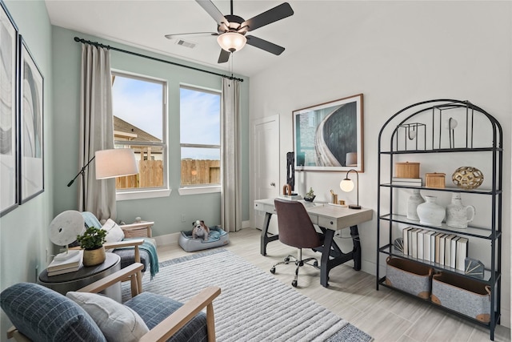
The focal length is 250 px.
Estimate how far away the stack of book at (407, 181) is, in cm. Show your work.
Opposite edges: (392, 181), (422, 182)
Physical size ≈ 28.3 cm
Size in pixels = sqrt((422 - 392)^2 + (182 - 181)^2) = 30 px
Distance from the camera = focal length * physical size / size in pixels = 250 * 28.3 / 30 = 235.8 cm
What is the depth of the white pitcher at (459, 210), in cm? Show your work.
Opposite edges: (459, 193), (459, 228)
Physical size ≈ 29.2 cm
Size in pixels = 228 - 193 = 35 px
Distance from the camera = focal length * physical size / size in pixels = 250 * 29.2 / 35 = 208.6 cm
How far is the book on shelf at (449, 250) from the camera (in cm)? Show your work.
Opposite edges: (452, 234), (445, 266)
Physical size ≈ 26.4 cm
Size in pixels = sqrt((452 - 445)^2 + (266 - 234)^2) = 33 px
Distance from the camera = focal length * physical size / size in pixels = 250 * 26.4 / 33 = 200.0 cm
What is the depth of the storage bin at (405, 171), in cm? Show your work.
Opposite edges: (394, 170), (419, 170)
Physical size ≈ 23.3 cm
Size in pixels = 419 - 394 = 25 px
Distance from the camera = focal length * physical size / size in pixels = 250 * 23.3 / 25 = 233.0 cm
